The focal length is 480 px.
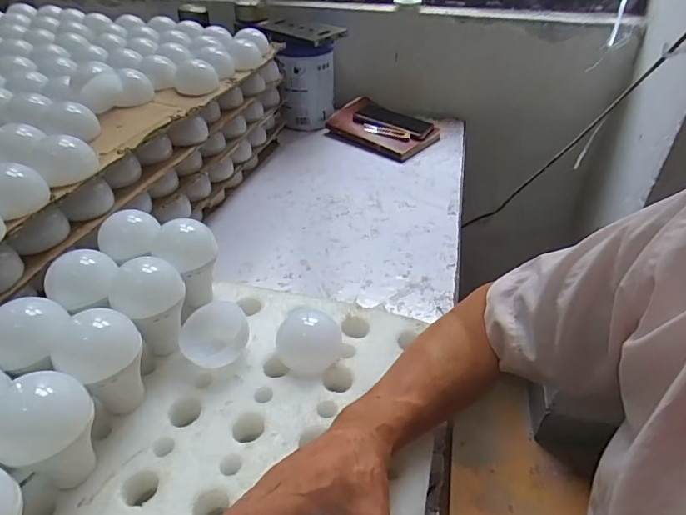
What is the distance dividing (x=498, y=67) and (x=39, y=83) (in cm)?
85.5

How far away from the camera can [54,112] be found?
0.59 m

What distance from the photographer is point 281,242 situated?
75.2 cm

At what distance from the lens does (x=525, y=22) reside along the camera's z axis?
99.8cm

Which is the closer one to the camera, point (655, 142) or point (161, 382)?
point (161, 382)

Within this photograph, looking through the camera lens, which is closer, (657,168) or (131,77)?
(131,77)

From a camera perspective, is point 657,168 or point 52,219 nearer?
point 52,219

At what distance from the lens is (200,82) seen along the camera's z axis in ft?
2.43

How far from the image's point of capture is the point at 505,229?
119.4 centimetres

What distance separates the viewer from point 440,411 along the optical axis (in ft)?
1.30

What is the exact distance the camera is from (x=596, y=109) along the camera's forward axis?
3.322 feet

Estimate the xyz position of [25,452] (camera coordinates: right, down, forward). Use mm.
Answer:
(-216, 132, 324)

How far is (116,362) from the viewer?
0.39 metres

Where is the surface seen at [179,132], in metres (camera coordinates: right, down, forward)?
(-0.240, -0.182, 0.698)

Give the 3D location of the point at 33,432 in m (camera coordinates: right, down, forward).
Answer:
(-0.212, 0.119, 0.326)

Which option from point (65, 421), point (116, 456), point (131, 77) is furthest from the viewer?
point (131, 77)

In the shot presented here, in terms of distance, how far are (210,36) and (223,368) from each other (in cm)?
62.7

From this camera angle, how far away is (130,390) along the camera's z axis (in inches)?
17.64

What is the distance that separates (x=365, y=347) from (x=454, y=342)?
10.2cm

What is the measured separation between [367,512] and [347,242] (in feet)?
1.57

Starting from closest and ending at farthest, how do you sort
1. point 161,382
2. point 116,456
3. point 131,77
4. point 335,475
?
point 335,475 → point 116,456 → point 161,382 → point 131,77

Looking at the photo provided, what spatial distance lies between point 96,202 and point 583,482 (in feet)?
4.11

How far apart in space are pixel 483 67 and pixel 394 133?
252mm
